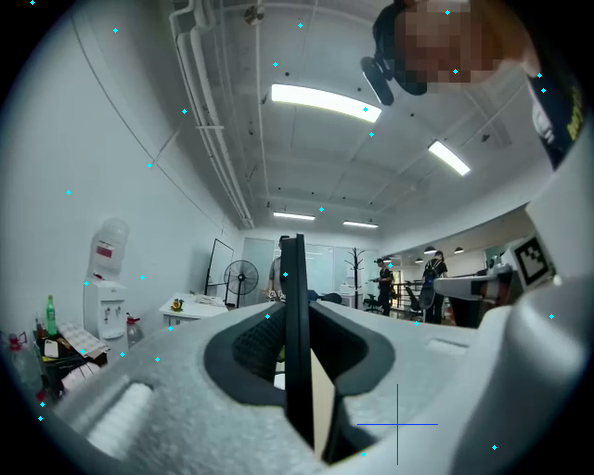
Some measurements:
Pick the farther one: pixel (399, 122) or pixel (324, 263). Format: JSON {"result": "pixel (324, 263)"}
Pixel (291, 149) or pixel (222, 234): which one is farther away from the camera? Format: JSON {"result": "pixel (222, 234)"}
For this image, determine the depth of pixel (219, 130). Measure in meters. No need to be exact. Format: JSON {"result_m": 1.4}
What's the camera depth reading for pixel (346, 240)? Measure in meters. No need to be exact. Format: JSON {"result_m": 5.5}
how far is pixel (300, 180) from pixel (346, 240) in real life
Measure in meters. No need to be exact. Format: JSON {"result_m": 3.0}
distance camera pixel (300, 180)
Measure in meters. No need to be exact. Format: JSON {"result_m": 3.9}
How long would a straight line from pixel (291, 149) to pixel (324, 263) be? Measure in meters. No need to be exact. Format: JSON {"result_m": 3.9}
